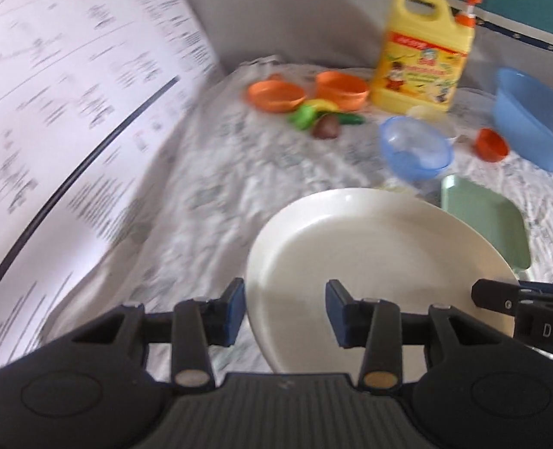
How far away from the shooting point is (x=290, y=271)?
180mm

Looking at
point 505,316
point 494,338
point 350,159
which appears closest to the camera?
point 494,338

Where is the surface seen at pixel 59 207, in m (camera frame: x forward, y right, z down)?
(0.286, -0.232, -0.015)

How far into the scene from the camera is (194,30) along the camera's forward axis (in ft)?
1.940

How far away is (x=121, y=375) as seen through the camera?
0.058 meters

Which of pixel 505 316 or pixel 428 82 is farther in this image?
pixel 428 82

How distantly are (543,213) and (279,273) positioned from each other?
47.3 cm

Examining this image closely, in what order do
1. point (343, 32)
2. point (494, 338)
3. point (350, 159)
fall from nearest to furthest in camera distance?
point (494, 338), point (350, 159), point (343, 32)

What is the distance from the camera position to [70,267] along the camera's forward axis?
0.285 m

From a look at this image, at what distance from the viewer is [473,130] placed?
1.667ft

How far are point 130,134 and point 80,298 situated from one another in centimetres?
22.4

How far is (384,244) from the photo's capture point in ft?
0.665

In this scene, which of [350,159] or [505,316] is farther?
[350,159]

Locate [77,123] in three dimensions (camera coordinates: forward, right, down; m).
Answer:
(0.319, -0.241, -0.118)

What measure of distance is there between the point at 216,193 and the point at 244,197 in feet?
0.111

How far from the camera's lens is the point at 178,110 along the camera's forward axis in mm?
478

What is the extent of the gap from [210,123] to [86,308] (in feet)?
1.025

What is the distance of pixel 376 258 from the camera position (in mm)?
195

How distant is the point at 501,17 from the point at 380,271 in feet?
2.134

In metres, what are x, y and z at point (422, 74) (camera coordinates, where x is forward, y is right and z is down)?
(0.451, 0.244, -0.249)

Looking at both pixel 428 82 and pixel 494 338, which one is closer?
pixel 494 338

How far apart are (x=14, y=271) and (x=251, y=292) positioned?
254 mm

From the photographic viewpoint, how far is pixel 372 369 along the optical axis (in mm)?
66
